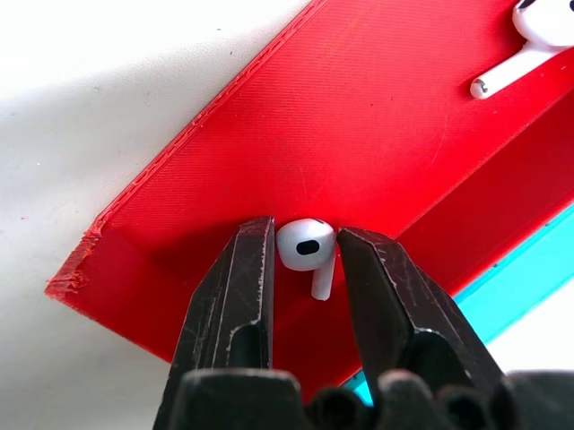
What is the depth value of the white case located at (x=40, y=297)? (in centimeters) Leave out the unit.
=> White case not found
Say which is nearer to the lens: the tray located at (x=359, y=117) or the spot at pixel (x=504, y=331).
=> tray located at (x=359, y=117)
